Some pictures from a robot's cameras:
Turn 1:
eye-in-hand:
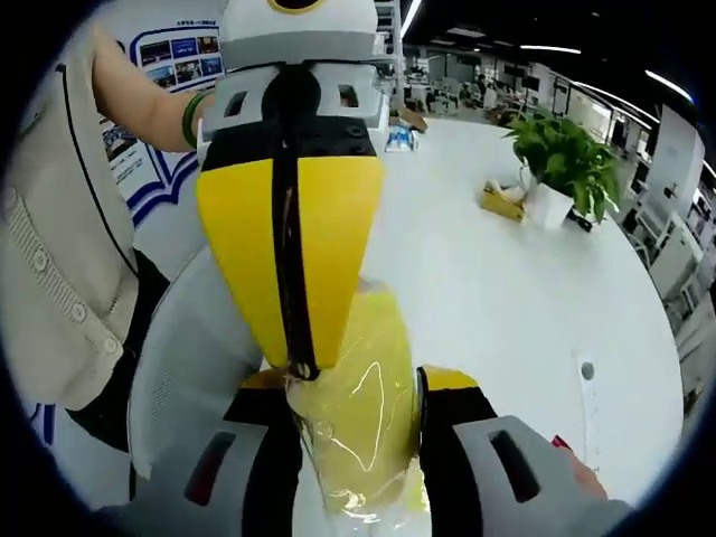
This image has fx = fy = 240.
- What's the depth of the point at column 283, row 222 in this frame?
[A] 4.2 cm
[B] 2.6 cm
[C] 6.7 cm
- C
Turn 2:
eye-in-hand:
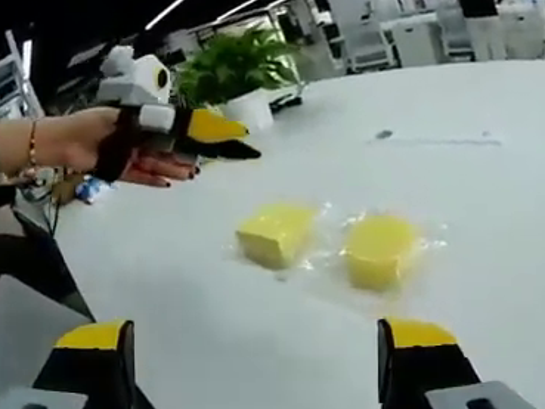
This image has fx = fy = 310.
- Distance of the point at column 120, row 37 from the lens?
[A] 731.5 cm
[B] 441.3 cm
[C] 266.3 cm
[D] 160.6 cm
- B
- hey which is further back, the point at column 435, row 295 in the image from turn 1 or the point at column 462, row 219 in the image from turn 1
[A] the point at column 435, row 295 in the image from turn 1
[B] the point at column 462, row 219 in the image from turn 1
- B
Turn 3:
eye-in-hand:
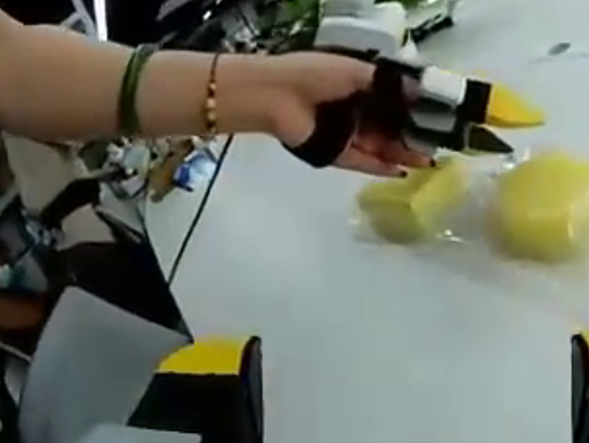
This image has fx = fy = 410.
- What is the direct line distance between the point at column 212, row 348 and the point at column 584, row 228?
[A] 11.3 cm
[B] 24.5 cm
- B
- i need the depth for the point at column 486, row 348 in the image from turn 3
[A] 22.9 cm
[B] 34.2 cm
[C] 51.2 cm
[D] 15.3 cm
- A
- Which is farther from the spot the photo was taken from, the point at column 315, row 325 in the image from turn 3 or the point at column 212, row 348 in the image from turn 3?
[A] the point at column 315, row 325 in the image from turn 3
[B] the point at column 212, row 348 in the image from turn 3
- A
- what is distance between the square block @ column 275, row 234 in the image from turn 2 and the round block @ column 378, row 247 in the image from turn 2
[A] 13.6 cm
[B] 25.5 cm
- A
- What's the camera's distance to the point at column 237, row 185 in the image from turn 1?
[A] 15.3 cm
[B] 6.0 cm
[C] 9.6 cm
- B
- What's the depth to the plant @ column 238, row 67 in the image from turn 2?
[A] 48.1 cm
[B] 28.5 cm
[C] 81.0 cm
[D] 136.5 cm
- C
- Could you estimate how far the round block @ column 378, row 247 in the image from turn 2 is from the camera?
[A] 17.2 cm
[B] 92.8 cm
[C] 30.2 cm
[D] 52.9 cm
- C
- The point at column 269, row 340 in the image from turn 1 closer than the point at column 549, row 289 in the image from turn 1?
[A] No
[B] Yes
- B
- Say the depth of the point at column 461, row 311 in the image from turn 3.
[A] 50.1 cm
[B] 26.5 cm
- B
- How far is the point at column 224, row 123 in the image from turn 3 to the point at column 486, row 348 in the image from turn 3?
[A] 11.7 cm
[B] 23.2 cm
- B
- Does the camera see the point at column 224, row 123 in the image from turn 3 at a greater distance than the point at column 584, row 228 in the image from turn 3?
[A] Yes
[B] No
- A
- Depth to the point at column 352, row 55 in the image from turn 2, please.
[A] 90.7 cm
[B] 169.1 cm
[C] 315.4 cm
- C
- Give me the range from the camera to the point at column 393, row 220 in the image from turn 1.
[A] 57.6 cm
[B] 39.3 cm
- A
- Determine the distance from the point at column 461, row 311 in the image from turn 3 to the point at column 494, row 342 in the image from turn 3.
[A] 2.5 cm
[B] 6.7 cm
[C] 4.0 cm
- C
